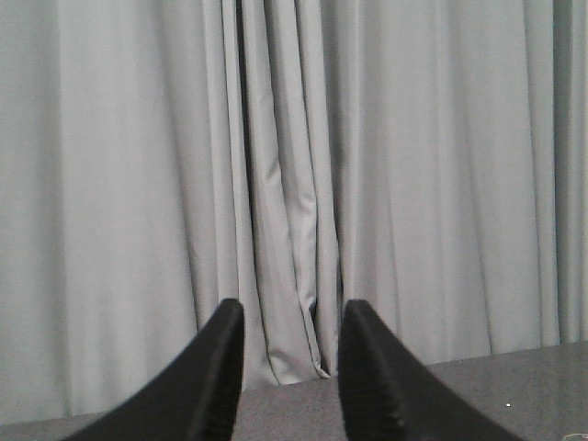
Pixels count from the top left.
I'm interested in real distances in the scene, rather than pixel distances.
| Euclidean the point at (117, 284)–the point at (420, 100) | 60.3 cm |
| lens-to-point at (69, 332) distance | 69.2 cm |
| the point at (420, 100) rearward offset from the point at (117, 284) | 12.7 cm |
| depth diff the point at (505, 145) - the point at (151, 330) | 16.1 cm |
